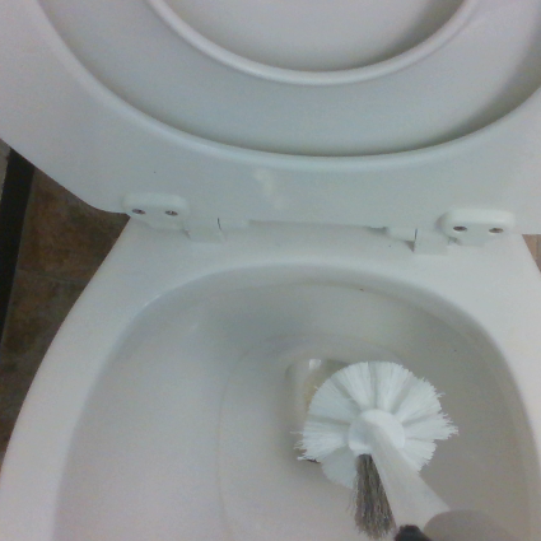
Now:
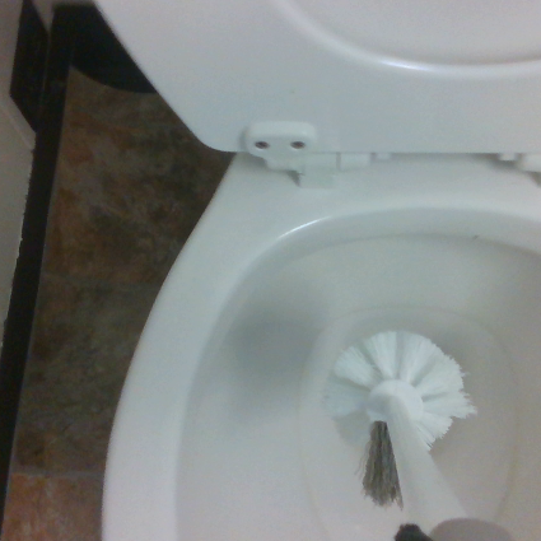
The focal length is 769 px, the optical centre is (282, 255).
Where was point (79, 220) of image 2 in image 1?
[56, 221]
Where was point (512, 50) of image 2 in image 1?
[345, 149]
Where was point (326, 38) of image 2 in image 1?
[170, 137]
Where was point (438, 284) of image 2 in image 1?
[344, 320]
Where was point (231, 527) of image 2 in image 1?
[127, 540]
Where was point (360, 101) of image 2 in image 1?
[220, 182]
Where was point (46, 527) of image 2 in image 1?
hidden
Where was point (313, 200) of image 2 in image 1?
[202, 254]
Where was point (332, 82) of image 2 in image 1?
[189, 167]
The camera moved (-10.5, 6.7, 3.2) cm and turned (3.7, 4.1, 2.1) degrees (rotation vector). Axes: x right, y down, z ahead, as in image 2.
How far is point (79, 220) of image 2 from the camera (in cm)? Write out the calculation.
In image 1: (56, 221)
Lens distortion: small
Without the rotation = (56, 221) rotated by (-3.7, -4.1, -2.1) degrees = (-5, 280)
Parallax in x = -5 - 79 = -84 px
Pixels from centre = -5 - 282 = -287 px
Depth = (focal length * move right - pixels from centre * move ahead) / parallax = (769 * (-10.5) - (-287) * 3.2) / (-84) = (-8074.5 - (-918.4)) / (-84) = -7156.1 / (-84) = 85.2 cm
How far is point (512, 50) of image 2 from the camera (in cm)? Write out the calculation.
In image 1: (345, 149)
Lens distortion: small
Without the rotation = (345, 149) rotated by (-3.7, -4.1, -2.1) degrees = (287, 198)
Parallax in x = 287 - 512 = -225 px
Pixels from centre = 287 - 282 = 5 px
Depth = (focal length * move right - pixels from centre * move ahead) / parallax = (769 * (-10.5) - 5 * 3.2) / (-225) = (-8074.5 - 16) / (-225) = -8090.5 / (-225) = 36.0 cm
